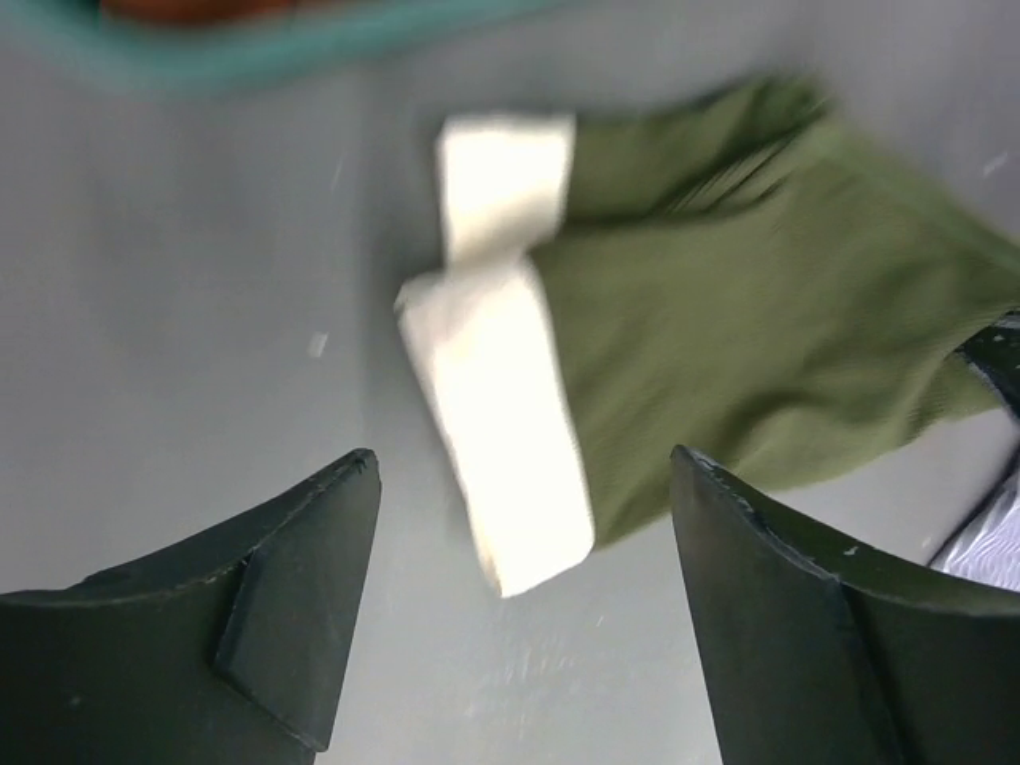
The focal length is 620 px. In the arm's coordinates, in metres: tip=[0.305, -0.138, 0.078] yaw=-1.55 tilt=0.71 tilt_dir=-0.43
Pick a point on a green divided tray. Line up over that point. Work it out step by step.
Green divided tray: at (129, 54)
Going straight down, the gripper lands at: (471, 412)
Offset right in the image ≈ -0.081 m
Offset up in the image ≈ 0.099 m
Image right, in the arm's axes = (cos(yaw), sin(yaw)) = (cos(-1.55), sin(-1.55)) = (0.021, -1.000)
Image up, in the arm's axes = (-sin(yaw), cos(yaw)) = (1.000, 0.021)
Move = offset right × image right + offset up × image up = -0.081 × (0.021, -1.000) + 0.099 × (1.000, 0.021) = (0.097, 0.083) m
Goal = tip + move = (0.305, -0.138) + (0.097, 0.083) = (0.402, -0.055) m
Distance to move = √(0.097² + 0.083²) = 0.128 m
Lined up to begin with (within 0.02 m)? 0.128 ≥ 0.02, so no
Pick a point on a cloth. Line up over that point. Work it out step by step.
Cloth: at (741, 287)
Going straight down, the gripper lands at: (471, 412)
Offset right in the image ≈ 0.104 m
Offset up in the image ≈ 0.034 m
Image right, in the arm's axes = (cos(yaw), sin(yaw)) = (cos(-1.55), sin(-1.55)) = (0.021, -1.000)
Image up, in the arm's axes = (-sin(yaw), cos(yaw)) = (1.000, 0.021)
Move = offset right × image right + offset up × image up = 0.104 × (0.021, -1.000) + 0.034 × (1.000, 0.021) = (0.036, -0.103) m
Goal = tip + move = (0.305, -0.138) + (0.036, -0.103) = (0.341, -0.241) m
Distance to move = √(0.036² + (-0.103)²) = 0.109 m
Lined up to begin with (within 0.02 m)? 0.109 ≥ 0.02, so no
